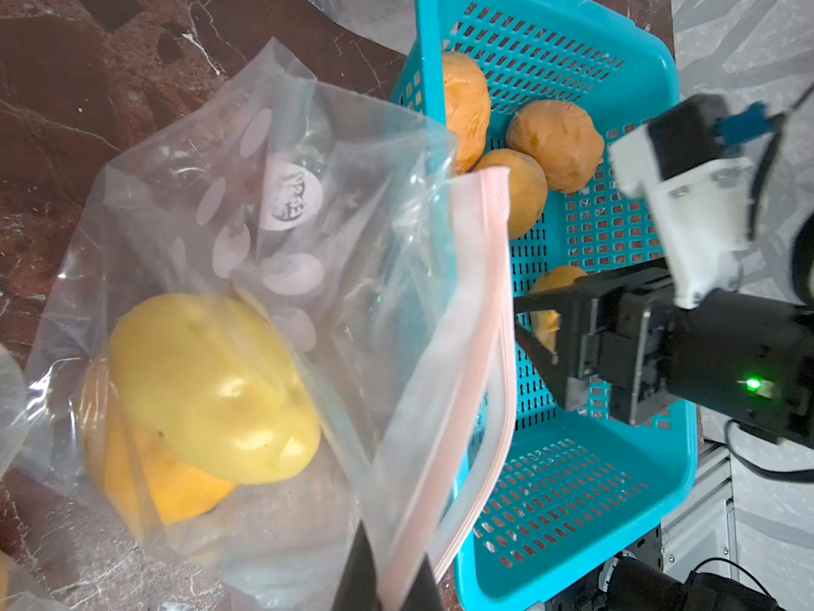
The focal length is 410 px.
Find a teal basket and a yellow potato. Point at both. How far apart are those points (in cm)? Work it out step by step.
Teal basket: at (592, 481), depth ~ 34.5 cm
Yellow potato: at (552, 132), depth ~ 33.6 cm
Gap in the image plane ~ 27.3 cm
Depth gap = 34.5 - 33.6 = 0.9 cm
Distance = sqrt(gap in the image plane**2 + depth gap**2) = sqrt(27.3**2 + 0.9**2) = 27.3 cm
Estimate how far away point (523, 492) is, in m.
0.33
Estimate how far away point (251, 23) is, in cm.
26.7
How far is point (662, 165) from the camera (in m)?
0.20
